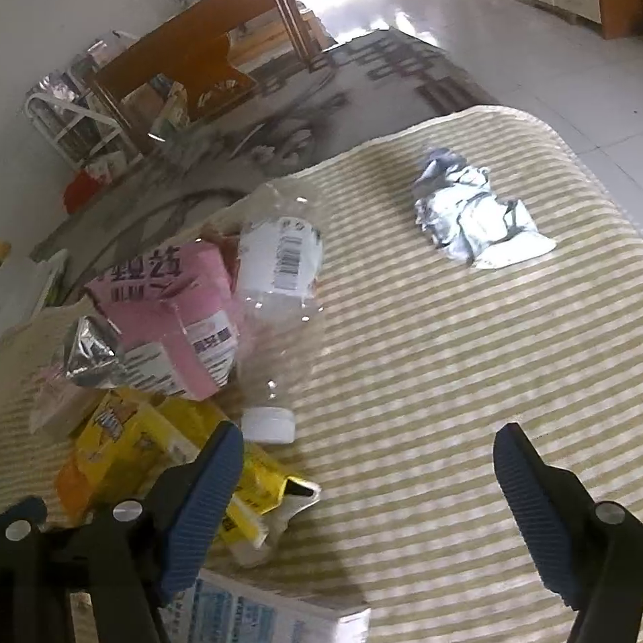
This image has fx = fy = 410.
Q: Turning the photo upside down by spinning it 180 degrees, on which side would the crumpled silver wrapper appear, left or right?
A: left
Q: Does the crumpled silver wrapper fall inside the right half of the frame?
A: yes
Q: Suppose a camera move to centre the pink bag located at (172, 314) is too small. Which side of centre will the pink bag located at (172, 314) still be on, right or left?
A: left
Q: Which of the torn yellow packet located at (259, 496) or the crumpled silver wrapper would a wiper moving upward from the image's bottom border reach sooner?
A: the torn yellow packet
